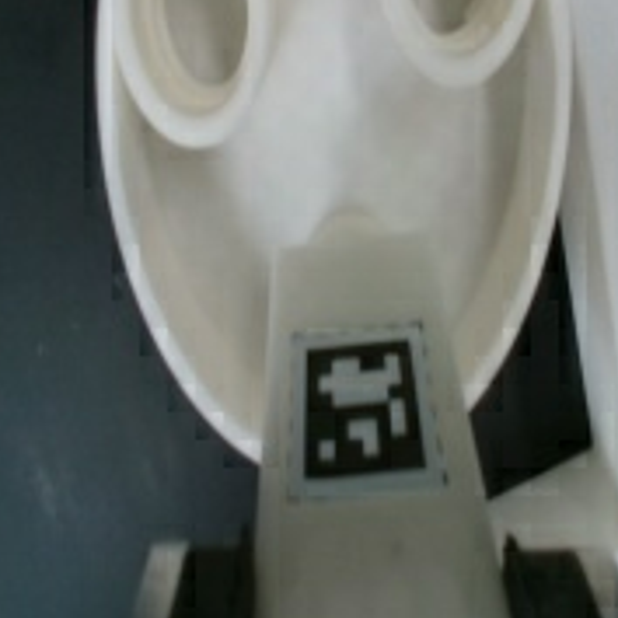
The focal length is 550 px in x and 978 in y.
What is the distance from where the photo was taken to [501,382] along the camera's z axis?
0.162m

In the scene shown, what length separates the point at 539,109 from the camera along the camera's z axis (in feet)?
0.421

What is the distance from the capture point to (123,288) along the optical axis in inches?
6.53

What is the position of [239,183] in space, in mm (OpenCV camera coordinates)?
(-19, -19, 149)

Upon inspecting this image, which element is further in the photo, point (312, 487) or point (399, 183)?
point (399, 183)

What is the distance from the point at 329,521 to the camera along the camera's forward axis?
73 mm

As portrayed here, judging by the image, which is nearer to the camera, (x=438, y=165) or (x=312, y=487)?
(x=312, y=487)

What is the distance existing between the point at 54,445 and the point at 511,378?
5.53 inches

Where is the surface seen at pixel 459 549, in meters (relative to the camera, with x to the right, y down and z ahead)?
(0.019, 0.017, 0.068)

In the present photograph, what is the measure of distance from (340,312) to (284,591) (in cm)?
3.9

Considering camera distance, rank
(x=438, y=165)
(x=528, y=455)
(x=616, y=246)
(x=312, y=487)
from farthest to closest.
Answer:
(x=528, y=455), (x=438, y=165), (x=616, y=246), (x=312, y=487)

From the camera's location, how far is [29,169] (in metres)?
0.162

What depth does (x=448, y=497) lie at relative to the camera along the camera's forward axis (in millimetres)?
72

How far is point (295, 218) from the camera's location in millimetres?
150

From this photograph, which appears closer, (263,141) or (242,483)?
(263,141)

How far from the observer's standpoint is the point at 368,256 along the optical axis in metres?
0.121

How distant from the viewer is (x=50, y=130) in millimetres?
159

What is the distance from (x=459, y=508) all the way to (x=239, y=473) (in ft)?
0.367

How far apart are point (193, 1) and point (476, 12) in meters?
0.071

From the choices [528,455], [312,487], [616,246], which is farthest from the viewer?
[528,455]

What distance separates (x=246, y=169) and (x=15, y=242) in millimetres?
71

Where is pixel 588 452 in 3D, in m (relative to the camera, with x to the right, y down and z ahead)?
(0.083, 0.024, 0.160)

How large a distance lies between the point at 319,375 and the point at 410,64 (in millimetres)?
71
